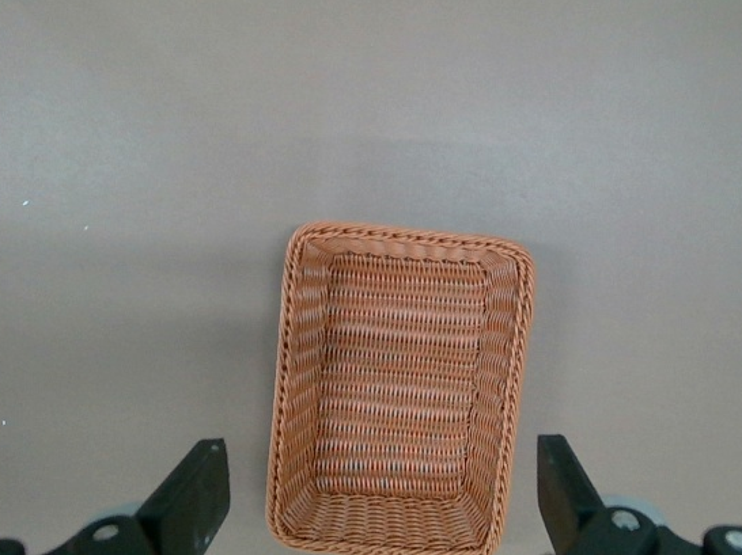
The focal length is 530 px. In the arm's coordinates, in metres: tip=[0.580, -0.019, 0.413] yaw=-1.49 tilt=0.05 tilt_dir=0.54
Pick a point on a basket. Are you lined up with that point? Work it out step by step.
Basket: at (404, 327)
Where the gripper would land: (412, 282)
Gap right in the picture ~ -0.010 m
Gap up in the picture ~ -0.048 m
Picture right, in the arm's axes = (cos(yaw), sin(yaw)) = (cos(-1.49), sin(-1.49)) = (0.081, -0.997)
Picture up, in the arm's axes = (-sin(yaw), cos(yaw)) = (0.997, 0.081)
Move = gap right * picture right + gap up * picture up = -0.010 * (0.081, -0.997) + (-0.048) * (0.997, 0.081) = (-0.049, 0.006) m
Target = tip + move = (0.580, -0.019) + (-0.049, 0.006) = (0.531, -0.013) m
Length of the move = sqrt((-0.049)**2 + 0.006**2) = 0.049 m
Lined up (within 0.02 m)? 0.049 >= 0.02, so no
